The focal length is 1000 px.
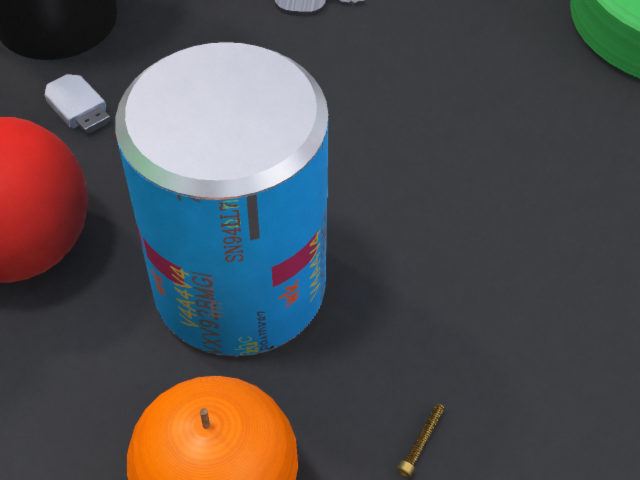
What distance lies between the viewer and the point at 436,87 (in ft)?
1.660

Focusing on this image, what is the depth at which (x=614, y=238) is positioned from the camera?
0.449 meters

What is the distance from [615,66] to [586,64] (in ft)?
0.049

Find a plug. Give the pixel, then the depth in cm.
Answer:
(77, 103), 48.7 cm

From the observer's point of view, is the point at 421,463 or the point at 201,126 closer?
the point at 201,126

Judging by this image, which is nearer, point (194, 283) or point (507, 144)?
point (194, 283)

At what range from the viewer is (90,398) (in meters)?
0.399

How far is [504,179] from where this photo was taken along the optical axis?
0.469 m

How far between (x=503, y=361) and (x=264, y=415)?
0.387ft

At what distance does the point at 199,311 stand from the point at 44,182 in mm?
81

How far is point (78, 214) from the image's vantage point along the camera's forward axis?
413mm

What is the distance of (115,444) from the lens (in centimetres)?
38.7

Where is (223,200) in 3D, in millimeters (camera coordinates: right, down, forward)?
(-32, -13, 326)

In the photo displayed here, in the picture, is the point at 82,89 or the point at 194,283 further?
the point at 82,89

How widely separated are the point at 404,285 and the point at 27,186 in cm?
16.2

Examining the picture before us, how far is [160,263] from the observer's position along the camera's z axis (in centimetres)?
37.1

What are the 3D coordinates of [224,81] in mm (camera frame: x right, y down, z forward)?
(-34, -56, 352)

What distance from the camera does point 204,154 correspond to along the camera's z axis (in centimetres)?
33.1
